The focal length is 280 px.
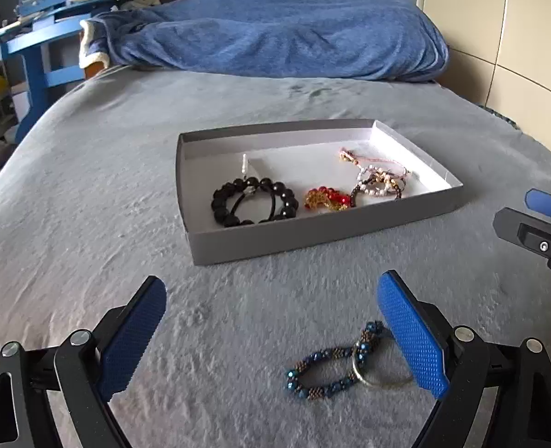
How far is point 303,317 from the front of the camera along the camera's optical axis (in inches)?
7.42

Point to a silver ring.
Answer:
(379,371)

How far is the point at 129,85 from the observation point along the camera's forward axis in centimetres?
64.7

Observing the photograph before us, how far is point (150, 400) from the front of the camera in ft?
0.434

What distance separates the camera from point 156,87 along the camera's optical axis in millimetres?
631

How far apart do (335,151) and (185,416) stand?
13.83 inches

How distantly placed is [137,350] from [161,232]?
0.176 metres

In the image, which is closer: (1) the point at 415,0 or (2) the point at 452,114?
(2) the point at 452,114

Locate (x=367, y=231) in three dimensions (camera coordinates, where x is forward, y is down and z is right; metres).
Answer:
(0.251, 0.007, 0.084)

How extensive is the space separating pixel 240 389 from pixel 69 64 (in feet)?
6.602

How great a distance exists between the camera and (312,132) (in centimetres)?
37.9

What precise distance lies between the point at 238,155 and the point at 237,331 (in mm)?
240

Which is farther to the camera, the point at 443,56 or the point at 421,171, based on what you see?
the point at 443,56

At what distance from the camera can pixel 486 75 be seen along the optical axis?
1.087 meters

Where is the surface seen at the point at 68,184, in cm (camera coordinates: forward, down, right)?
(28.3, -4.4, -25.9)

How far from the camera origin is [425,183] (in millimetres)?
324

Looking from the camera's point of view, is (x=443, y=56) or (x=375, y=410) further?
(x=443, y=56)

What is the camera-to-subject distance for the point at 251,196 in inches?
11.37

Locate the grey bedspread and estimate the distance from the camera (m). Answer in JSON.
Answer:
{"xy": [89, 219], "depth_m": 0.244}
